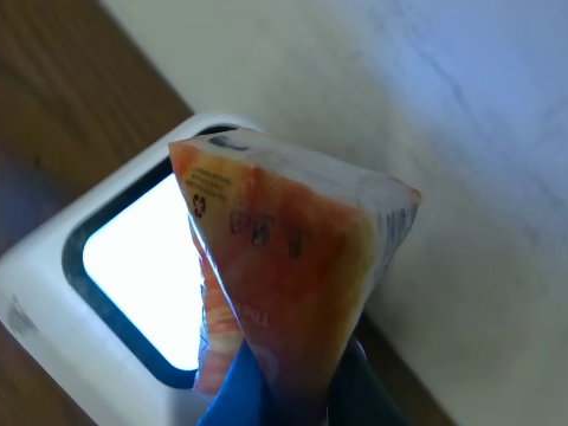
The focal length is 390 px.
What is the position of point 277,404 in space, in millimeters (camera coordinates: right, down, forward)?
(-1, 35, 70)

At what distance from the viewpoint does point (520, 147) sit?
0.13 metres

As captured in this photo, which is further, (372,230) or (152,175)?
(152,175)

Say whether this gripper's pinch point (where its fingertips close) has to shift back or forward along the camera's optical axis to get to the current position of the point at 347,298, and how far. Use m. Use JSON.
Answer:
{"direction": "back", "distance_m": 0.031}

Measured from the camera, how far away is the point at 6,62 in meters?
0.21

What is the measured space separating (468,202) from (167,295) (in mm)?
124

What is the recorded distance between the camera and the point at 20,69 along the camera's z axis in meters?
0.21

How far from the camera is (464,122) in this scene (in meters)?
0.14

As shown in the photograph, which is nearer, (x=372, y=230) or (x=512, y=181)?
(x=372, y=230)

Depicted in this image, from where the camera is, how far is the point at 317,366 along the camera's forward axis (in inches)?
2.64

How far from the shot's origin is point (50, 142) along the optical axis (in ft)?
0.67

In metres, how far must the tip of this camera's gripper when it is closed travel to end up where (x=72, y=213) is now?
0.09

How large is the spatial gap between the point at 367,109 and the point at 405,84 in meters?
0.02

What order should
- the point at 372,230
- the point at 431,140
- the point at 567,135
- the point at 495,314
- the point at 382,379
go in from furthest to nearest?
the point at 382,379 > the point at 495,314 > the point at 431,140 > the point at 567,135 > the point at 372,230

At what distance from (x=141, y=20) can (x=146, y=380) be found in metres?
0.20

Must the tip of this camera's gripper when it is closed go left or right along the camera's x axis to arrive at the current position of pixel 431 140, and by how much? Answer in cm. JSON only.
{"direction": "right", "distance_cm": 5.8}

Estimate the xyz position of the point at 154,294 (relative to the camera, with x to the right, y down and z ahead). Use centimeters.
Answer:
(-4.6, 2.9, 13.7)

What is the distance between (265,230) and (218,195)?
13 millimetres

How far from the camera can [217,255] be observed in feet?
0.24

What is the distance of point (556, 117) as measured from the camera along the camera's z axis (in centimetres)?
12.0

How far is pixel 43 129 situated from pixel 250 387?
20.4cm

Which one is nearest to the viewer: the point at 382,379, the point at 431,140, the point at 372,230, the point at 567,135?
the point at 372,230

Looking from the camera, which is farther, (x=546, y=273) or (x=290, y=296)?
(x=546, y=273)

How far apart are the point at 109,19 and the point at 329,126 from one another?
172 mm

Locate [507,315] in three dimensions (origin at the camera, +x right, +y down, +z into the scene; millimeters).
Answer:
(105, 48, 180)

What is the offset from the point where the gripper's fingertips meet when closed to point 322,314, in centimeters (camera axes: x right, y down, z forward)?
(0.6, -1.7, -3.0)

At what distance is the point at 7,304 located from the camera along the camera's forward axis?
0.435ft
